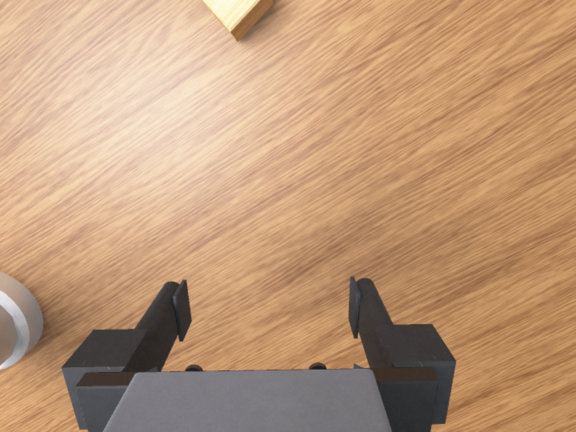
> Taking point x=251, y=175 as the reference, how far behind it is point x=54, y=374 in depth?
about 5.3 cm
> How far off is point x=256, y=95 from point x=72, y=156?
about 14.6 cm
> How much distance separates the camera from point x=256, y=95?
about 24.2 cm
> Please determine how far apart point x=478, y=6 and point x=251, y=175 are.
about 19.4 cm
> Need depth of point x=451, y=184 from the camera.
about 26.3 cm
